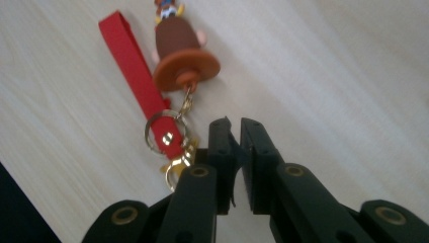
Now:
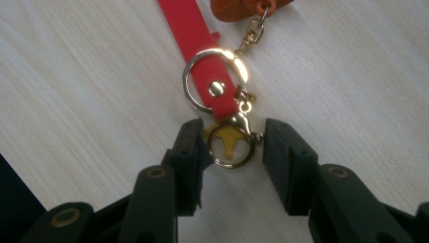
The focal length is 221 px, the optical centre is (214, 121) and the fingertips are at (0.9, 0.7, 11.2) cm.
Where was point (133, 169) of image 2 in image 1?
[115, 198]
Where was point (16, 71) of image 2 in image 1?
[34, 129]
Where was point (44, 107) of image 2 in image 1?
[52, 154]
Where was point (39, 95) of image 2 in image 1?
[50, 146]
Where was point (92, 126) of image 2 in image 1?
[86, 166]
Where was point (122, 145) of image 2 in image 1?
[108, 180]
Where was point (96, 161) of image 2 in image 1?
[89, 193]
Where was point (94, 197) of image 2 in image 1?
[88, 221]
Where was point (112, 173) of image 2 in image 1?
[101, 201]
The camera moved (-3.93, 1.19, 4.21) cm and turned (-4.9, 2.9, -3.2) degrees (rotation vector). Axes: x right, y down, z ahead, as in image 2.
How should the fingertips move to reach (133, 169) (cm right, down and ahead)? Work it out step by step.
Match in image 1: (115, 198)
Lens distortion: small
Corrected for the turn = (115, 198) rotated by (4.9, -2.9, 3.2) degrees = (100, 173)
Shift in x = 100 - 133 = -33 px
Pixels from centre = 100 - 214 = -114 px
Depth = (focal length * move right - pixels from centre * move ahead) / shift = (221 * (-3.93) - (-114) * 4.21) / (-33) = (-868.53 - (-479.94)) / (-33) = -388.59 / (-33) = 11.8 cm
Right of the camera = (x - centre x) * depth / focal length = (133 - 214) * 11.8 / 221 = -4.3 cm
Down from the camera = (y - centre y) * depth / focal length = (169 - 121) * 11.8 / 221 = 2.6 cm
From the fingertips = (right, down, depth) - fingertips = (-4.3, 2.6, 11.8) - (0.9, 0.7, 11.2) = (-5.2, 1.9, 0.6) cm
If I closed now, would that point be between the fingertips? no
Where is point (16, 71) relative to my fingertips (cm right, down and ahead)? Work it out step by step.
Match in image 1: (34, 129)
Lens distortion: small
Corrected for the turn = (34, 129) rotated by (4.9, -2.9, 3.2) degrees = (14, 99)
Shift in y = 99 - 71 = 28 px
Pixels from centre = 99 - 121 = -22 px
Depth = (focal length * move down - pixels from centre * move ahead) / shift = (221 * 1.19 - (-22) * 4.21) / 28 = (262.99 - (-92.62)) / 28 = 355.61 / 28 = 12.7 cm
Right of the camera = (x - centre x) * depth / focal length = (16 - 214) * 12.7 / 221 = -11.4 cm
Down from the camera = (y - centre y) * depth / focal length = (71 - 121) * 12.7 / 221 = -2.9 cm
From the fingertips = (right, down, depth) - fingertips = (-11.4, -2.9, 12.7) - (0.9, 0.7, 11.2) = (-12.3, -3.6, 1.5) cm
If I closed now, would that point be between the fingertips? no
